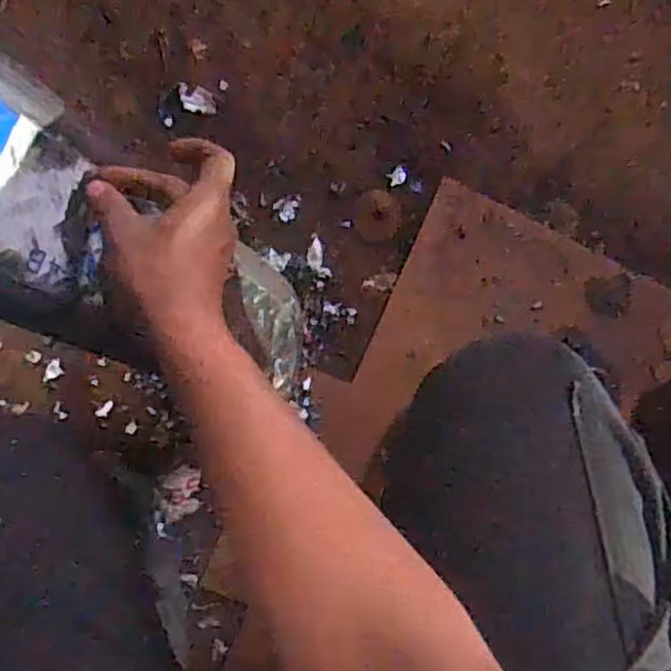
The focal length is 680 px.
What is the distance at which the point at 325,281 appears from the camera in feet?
2.872

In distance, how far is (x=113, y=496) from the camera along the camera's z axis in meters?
0.826

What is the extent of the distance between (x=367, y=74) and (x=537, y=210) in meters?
0.287

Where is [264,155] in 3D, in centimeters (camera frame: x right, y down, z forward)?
(-9.1, -23.0, 86.7)

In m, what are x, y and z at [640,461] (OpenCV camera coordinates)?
(0.190, 0.078, 0.423)

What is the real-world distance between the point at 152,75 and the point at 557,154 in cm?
53.5

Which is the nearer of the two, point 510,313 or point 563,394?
point 563,394

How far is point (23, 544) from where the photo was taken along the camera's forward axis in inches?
31.57

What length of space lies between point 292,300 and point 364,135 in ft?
0.860

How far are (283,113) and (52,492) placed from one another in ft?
1.804

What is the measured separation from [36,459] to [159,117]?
441 mm

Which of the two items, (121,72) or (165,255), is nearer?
(165,255)

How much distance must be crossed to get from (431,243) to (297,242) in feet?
0.593

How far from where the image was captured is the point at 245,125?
0.861 m

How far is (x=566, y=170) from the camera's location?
0.915 meters

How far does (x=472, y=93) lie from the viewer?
90.6cm

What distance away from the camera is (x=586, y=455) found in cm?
40.4

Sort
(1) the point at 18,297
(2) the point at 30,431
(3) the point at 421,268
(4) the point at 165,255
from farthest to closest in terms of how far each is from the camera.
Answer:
1. (3) the point at 421,268
2. (2) the point at 30,431
3. (1) the point at 18,297
4. (4) the point at 165,255

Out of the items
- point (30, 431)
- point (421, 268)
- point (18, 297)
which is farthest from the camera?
point (421, 268)

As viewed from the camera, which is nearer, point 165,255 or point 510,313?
point 165,255

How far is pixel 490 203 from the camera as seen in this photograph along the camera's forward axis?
2.961 ft

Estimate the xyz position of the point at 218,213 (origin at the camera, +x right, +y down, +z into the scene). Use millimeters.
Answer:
(-76, -79, 440)

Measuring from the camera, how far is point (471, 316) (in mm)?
920
